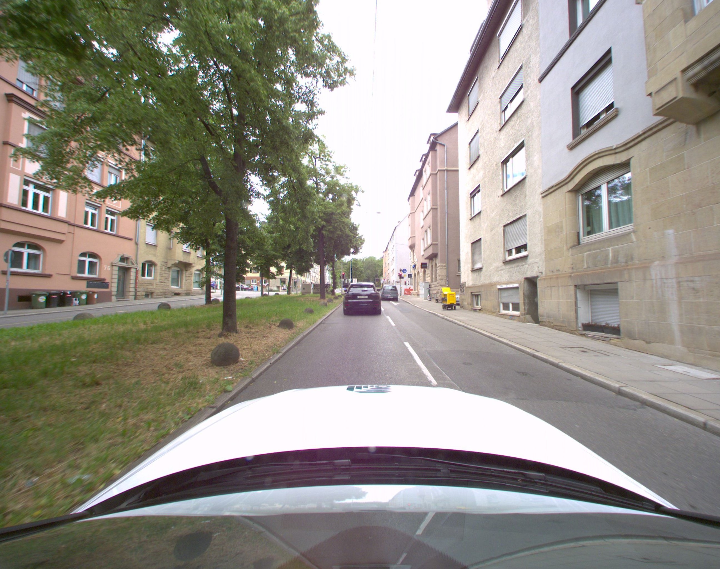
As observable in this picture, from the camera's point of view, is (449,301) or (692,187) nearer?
(692,187)

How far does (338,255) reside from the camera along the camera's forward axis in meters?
27.7

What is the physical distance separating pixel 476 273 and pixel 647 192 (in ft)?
31.8

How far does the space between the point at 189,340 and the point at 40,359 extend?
216 cm

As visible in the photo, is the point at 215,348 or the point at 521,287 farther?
the point at 521,287

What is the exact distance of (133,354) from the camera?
15.8 feet

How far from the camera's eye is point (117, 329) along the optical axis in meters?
7.08

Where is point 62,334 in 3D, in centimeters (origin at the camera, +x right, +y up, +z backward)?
(-683, -114, -608)

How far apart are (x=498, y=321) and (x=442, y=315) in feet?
10.8

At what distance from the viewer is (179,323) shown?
7.84m

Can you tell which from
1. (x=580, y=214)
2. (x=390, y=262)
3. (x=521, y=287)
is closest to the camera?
(x=580, y=214)

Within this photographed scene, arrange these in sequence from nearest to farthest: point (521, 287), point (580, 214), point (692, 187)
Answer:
point (692, 187) → point (580, 214) → point (521, 287)

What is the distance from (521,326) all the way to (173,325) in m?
11.3

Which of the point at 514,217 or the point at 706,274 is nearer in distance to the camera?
the point at 706,274

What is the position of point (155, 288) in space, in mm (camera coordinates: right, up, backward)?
(-18447, -457, -23687)

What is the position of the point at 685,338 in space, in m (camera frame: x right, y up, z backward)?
(6.41, -1.10, -5.40)

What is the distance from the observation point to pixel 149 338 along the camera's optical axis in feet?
18.9

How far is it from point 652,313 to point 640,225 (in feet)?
6.70

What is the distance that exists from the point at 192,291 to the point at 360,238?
18.9 meters

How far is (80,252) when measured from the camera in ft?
57.1

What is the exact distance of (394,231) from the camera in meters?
60.6

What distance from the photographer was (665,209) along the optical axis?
19.2ft

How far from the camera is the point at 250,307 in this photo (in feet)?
41.6
